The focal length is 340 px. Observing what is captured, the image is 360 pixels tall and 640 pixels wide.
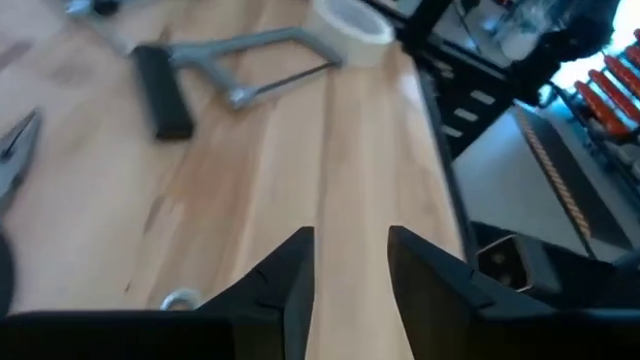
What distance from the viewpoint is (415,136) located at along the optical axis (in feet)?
1.269

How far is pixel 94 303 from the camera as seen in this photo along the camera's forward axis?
15.9 centimetres

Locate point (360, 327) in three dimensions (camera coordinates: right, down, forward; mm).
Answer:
(26, 93, 208)

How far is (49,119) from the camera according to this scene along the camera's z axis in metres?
0.209

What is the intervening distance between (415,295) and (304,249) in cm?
3.0

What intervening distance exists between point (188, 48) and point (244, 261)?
19.7cm

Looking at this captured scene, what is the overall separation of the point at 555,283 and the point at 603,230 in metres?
2.966

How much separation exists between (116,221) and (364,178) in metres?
0.193

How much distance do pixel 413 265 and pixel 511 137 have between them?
3.189 m

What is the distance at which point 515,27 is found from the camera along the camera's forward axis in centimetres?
434.3

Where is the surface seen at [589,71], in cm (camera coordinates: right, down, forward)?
(295.0, -118.5, 359.9)

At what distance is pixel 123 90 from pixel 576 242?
8.914ft

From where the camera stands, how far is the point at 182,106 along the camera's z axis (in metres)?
0.239

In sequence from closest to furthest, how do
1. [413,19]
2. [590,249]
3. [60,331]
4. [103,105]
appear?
[60,331] → [103,105] → [413,19] → [590,249]

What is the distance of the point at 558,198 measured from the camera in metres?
2.469

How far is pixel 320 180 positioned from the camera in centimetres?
27.6

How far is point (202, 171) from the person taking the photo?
23.3cm

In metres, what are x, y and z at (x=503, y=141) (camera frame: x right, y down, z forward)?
(1.491, -0.310, 2.694)

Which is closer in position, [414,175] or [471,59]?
[414,175]

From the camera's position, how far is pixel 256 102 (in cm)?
30.3

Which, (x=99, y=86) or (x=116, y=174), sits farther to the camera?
(x=99, y=86)

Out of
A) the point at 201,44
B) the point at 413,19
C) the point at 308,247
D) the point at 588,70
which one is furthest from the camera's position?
the point at 588,70
